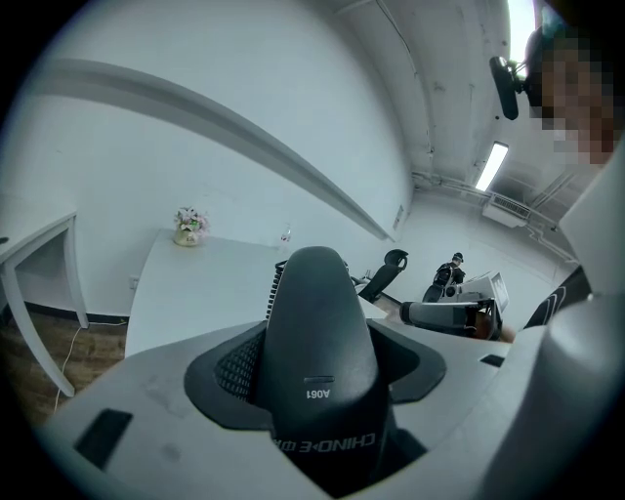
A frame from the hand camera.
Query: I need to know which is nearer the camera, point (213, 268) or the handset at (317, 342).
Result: The handset at (317, 342)
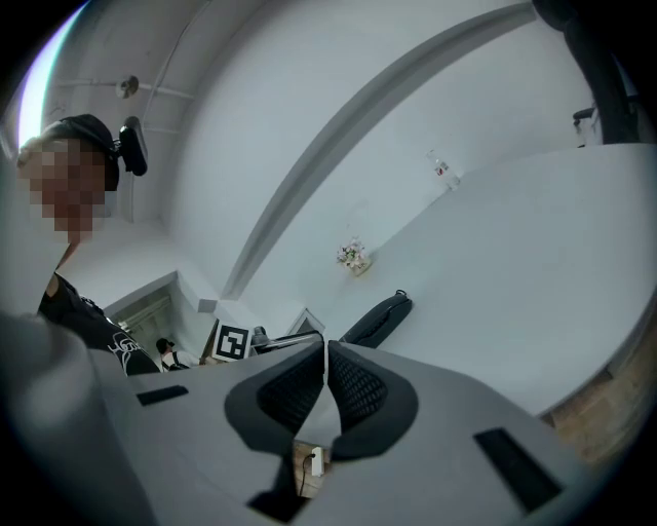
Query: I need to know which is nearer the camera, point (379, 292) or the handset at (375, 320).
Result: The handset at (375, 320)
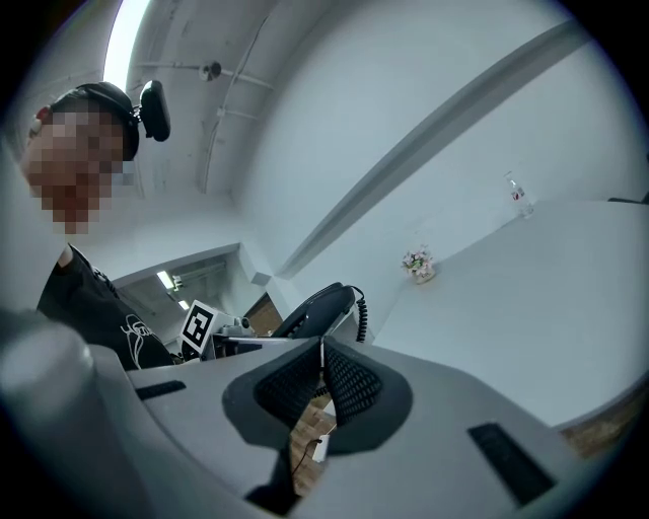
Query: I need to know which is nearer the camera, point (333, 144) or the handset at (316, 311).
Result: The handset at (316, 311)
